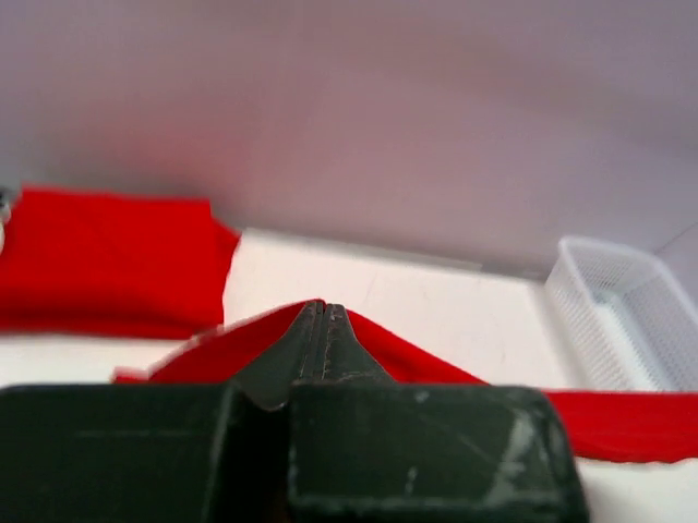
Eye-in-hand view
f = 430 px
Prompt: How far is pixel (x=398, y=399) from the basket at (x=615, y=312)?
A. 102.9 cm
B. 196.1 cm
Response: A.

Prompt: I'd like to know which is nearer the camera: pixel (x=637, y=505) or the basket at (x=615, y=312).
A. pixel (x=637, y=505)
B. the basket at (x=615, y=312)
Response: A.

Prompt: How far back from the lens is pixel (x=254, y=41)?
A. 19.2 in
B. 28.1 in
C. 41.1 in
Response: A.

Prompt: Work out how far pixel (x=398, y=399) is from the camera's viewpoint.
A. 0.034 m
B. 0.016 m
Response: A.

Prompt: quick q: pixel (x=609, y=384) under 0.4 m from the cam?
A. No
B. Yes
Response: A.

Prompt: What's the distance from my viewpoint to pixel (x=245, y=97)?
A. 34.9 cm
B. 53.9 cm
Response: B.

